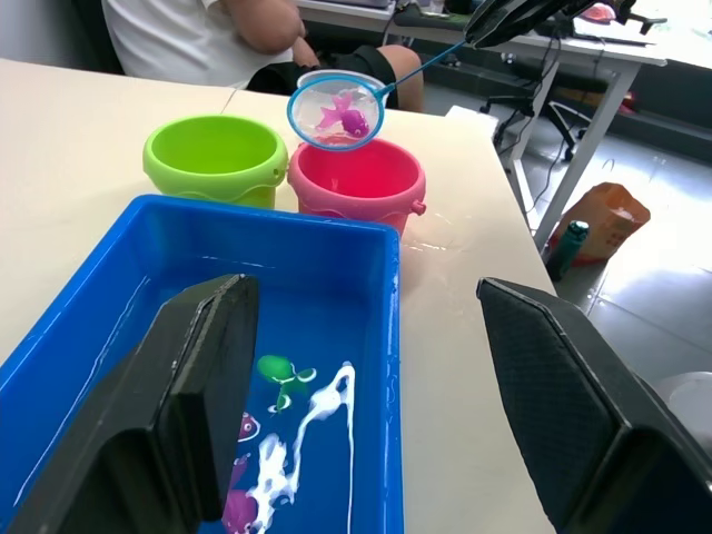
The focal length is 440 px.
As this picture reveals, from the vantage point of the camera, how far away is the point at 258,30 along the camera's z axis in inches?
34.50

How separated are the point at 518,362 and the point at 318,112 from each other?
326mm

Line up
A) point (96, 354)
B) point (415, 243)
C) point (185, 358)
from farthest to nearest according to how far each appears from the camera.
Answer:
point (415, 243) → point (96, 354) → point (185, 358)

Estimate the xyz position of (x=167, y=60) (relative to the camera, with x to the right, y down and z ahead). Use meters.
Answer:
(-0.397, -0.430, 0.918)

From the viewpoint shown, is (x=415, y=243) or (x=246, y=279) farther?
(x=415, y=243)

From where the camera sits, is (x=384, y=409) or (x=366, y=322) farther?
(x=366, y=322)

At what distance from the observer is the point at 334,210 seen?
1.130 feet

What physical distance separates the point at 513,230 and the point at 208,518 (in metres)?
0.488

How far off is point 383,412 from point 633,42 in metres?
1.321

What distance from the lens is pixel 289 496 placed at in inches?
9.42

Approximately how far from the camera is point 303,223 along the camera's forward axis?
1.094ft

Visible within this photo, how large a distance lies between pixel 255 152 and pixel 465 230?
0.792 feet

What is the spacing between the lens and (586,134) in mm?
1302

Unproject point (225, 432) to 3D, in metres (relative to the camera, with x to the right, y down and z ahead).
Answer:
(-0.020, 0.026, 0.068)

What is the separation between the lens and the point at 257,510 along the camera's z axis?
0.232m

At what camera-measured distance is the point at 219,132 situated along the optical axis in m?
0.428

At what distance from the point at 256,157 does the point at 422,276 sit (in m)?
0.200

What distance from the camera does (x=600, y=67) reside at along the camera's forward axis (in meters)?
1.125

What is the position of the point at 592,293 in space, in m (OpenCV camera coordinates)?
(0.796, 0.098, 1.458)

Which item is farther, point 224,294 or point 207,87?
point 207,87

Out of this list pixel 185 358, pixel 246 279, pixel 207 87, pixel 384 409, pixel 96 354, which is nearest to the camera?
pixel 185 358

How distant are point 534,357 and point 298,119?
324 mm

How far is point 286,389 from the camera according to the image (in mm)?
287
